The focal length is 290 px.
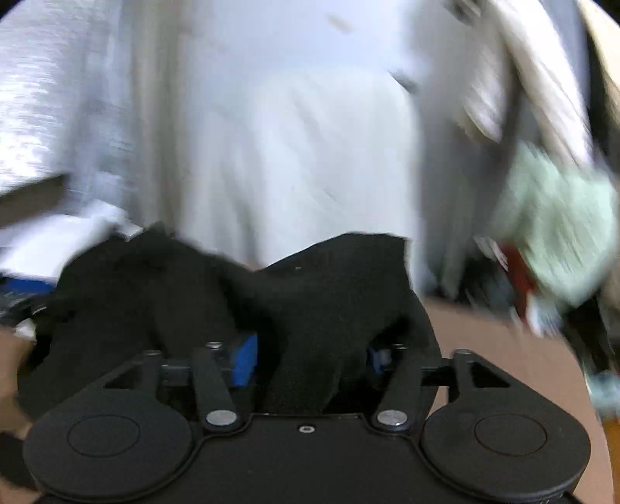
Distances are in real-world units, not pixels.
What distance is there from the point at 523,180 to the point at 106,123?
1.738 m

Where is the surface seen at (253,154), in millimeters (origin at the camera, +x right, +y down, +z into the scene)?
(-168, -386, 876)

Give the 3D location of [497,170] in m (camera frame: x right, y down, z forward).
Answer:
(0.549, -0.287, 0.642)

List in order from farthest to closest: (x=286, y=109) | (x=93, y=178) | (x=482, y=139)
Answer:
(x=93, y=178) > (x=286, y=109) > (x=482, y=139)

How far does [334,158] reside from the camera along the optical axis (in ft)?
2.651

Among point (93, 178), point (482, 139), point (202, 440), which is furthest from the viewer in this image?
point (93, 178)

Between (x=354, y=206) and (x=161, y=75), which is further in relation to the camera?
(x=161, y=75)

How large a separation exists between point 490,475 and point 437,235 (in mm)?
1024

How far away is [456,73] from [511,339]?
0.966 metres

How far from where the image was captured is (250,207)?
0.947 metres

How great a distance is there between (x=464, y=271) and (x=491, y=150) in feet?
1.490

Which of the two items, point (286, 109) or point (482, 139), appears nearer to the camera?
point (482, 139)

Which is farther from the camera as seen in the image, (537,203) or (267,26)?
(267,26)

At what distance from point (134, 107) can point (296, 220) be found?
41.95 inches

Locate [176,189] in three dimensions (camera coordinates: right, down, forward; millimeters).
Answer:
(-692, -444, 1393)

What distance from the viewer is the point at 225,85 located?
1199 mm

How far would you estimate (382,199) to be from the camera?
31.28 inches

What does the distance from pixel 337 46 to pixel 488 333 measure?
3.925 ft

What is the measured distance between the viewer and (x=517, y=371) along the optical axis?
399 millimetres

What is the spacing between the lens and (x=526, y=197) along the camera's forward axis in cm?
71.1

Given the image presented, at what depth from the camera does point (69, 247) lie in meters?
0.469

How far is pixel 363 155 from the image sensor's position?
2.560 feet

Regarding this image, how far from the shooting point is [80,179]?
102.6 cm
